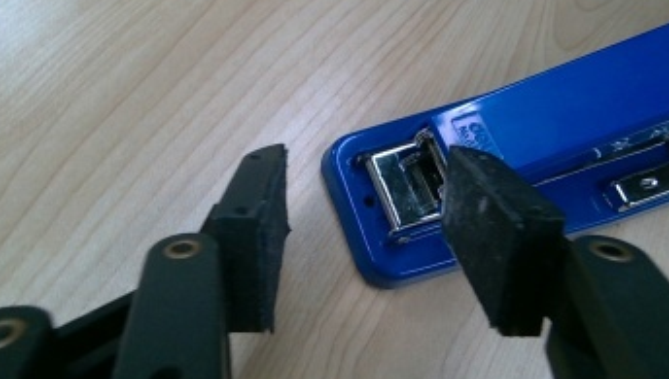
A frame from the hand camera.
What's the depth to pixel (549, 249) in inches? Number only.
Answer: 2.8
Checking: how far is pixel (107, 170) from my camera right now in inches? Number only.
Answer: 5.1
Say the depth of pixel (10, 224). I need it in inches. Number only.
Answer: 4.7
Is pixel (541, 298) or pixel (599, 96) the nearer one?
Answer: pixel (541, 298)
